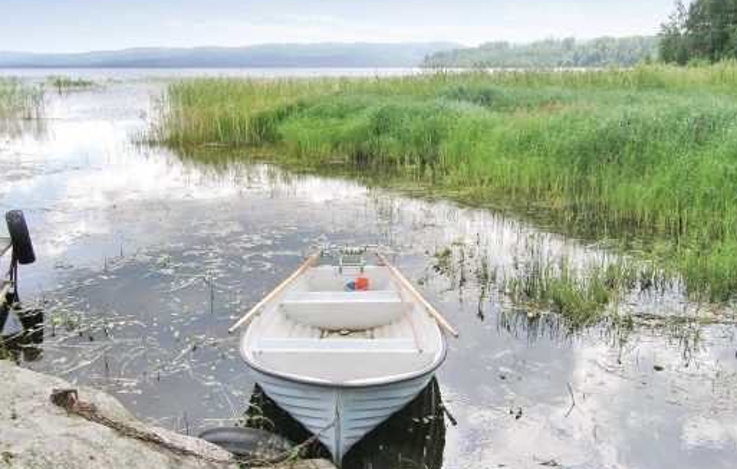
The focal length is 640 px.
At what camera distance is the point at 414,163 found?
1619cm

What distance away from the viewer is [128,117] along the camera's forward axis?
3016 centimetres

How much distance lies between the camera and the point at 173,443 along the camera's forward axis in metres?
4.12

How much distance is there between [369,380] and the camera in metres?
4.41

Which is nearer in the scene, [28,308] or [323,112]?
[28,308]

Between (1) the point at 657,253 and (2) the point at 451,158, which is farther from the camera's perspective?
(2) the point at 451,158

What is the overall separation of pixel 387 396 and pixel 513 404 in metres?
1.54

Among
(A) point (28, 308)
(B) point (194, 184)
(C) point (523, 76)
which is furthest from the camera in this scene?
(C) point (523, 76)

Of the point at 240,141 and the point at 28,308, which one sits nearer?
the point at 28,308

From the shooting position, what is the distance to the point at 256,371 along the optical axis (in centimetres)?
478

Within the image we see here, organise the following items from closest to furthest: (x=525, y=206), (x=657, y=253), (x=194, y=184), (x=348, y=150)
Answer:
(x=657, y=253) → (x=525, y=206) → (x=194, y=184) → (x=348, y=150)

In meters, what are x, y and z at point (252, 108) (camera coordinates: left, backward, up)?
(3.69, -20.26, 3.99)

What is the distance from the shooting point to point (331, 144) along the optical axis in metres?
17.6

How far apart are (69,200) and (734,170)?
40.1ft

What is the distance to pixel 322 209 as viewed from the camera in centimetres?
1230

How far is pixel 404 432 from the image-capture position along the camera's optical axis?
528cm

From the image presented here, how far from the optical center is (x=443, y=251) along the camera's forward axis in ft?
31.3

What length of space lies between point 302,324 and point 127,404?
1.80m

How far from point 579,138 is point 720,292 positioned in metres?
5.53

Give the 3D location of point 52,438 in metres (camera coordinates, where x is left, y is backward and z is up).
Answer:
(1.79, -3.65, -1.15)

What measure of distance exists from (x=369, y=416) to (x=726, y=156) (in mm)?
8112

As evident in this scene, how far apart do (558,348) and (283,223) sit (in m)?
6.05

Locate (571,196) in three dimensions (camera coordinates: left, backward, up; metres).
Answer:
(-3.87, -12.06, 0.73)
